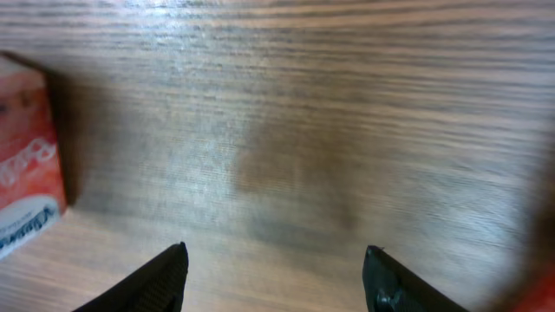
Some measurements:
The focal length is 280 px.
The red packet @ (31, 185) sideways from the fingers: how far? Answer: Left by 9.9 cm.
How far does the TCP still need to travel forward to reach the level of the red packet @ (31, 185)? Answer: Approximately 2.5 cm.
